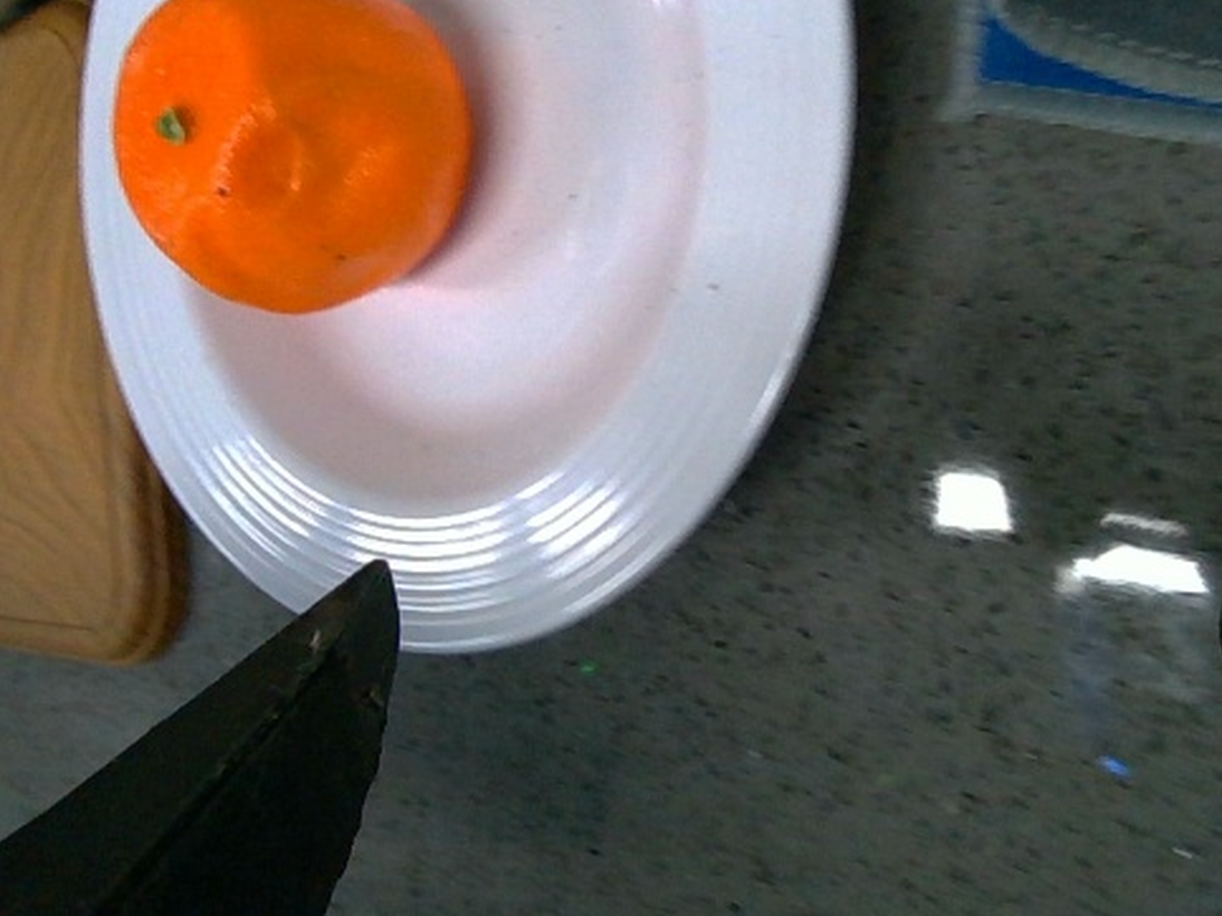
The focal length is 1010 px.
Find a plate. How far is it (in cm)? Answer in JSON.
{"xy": [517, 423], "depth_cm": 22.3}
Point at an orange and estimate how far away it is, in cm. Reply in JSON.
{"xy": [292, 115], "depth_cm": 19.6}
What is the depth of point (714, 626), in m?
0.220
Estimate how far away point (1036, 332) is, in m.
0.181
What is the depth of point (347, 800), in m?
0.090
